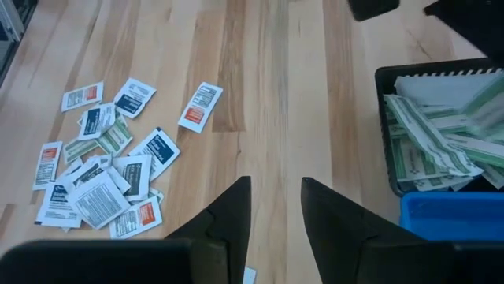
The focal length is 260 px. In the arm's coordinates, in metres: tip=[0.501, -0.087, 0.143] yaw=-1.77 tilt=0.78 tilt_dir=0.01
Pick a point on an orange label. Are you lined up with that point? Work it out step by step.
Orange label: pixel (146, 212)
Going straight down, the gripper lands at: (294, 221)
Gap right in the picture ≈ -0.158 m
Gap up in the picture ≈ 0.011 m
Picture right, in the arm's axes = (cos(yaw), sin(yaw)) = (cos(-1.77), sin(-1.77)) = (-0.198, -0.980)
Picture up, in the arm's axes = (-sin(yaw), cos(yaw)) = (0.980, -0.198)
Move = gap right × picture right + gap up × picture up = -0.158 × (-0.198, -0.980) + 0.011 × (0.980, -0.198) = (0.042, 0.153) m
Target = tip + move = (0.501, -0.087) + (0.042, 0.153) = (0.543, 0.066) m
Length of the move = √(0.042² + 0.153²) = 0.159 m
Lined up (within 0.02 m)? 0.159 ≥ 0.02, so no
